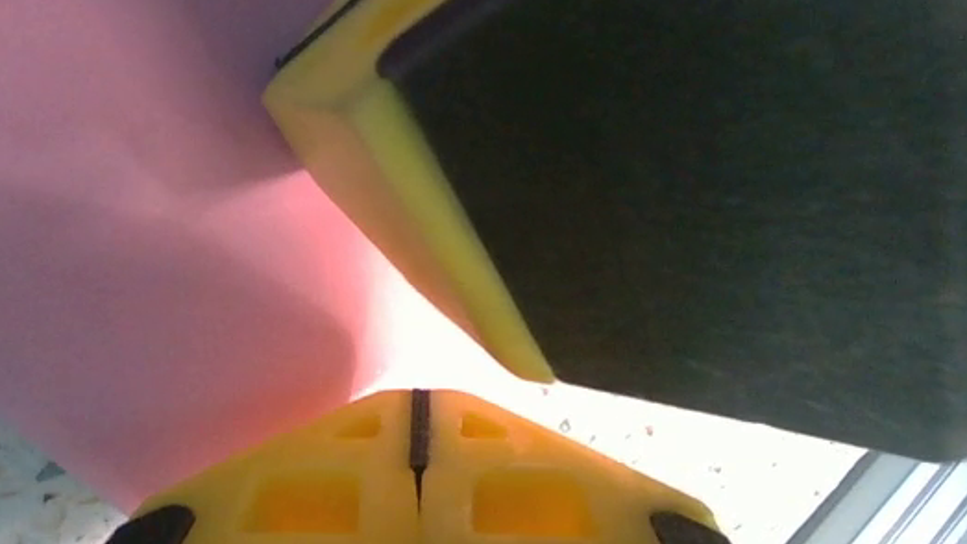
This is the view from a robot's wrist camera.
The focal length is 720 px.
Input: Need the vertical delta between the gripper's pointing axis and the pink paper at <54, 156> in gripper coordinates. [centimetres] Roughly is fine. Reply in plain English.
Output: The pink paper at <54, 156> is 4cm up.
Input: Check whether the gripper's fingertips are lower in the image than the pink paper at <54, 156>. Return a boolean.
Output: True.
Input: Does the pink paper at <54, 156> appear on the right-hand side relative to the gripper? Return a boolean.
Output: false
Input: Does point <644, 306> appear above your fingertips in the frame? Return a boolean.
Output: True.
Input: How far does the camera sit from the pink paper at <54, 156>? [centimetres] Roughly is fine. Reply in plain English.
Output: About 8cm.
